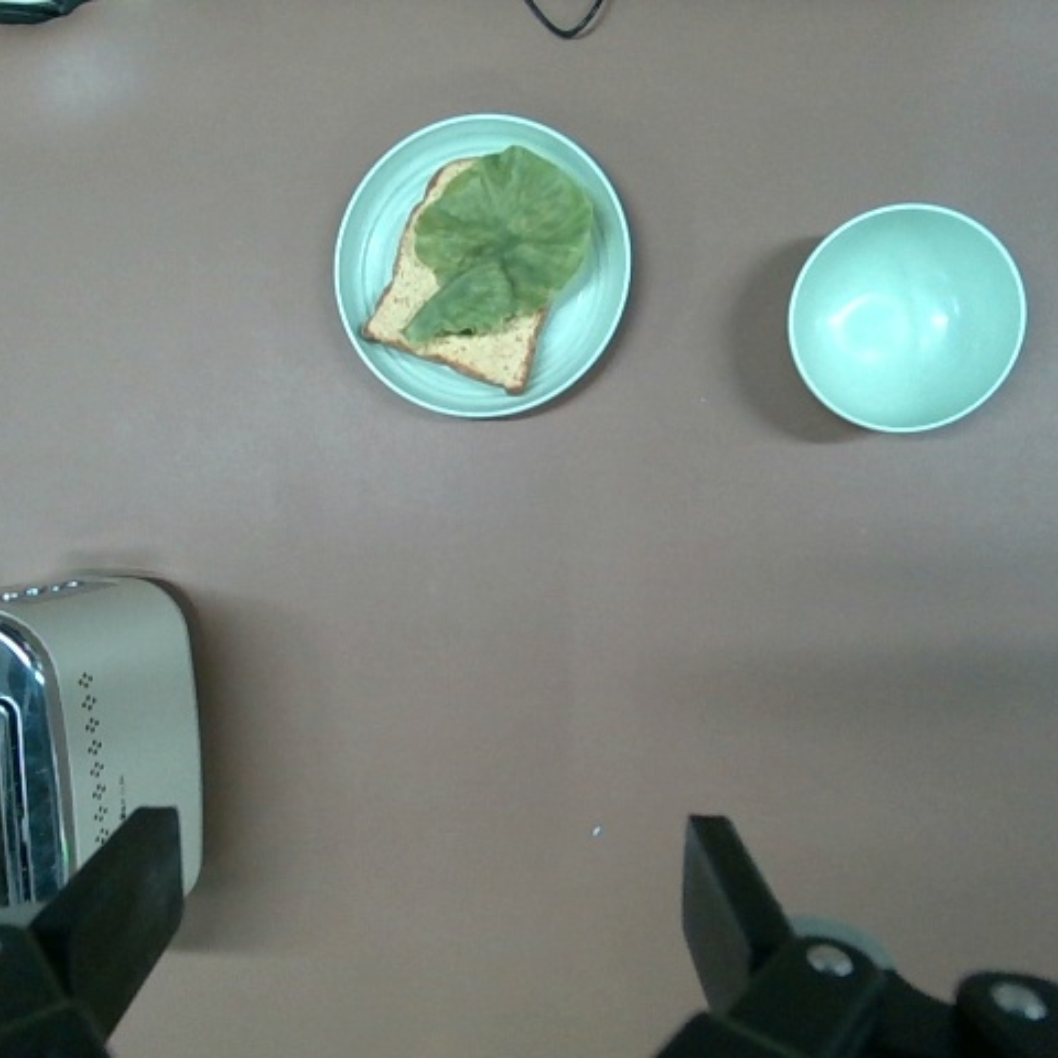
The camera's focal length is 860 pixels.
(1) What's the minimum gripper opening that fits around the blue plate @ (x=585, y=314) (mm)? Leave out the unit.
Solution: 198
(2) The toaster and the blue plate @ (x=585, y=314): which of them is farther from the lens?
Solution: blue plate
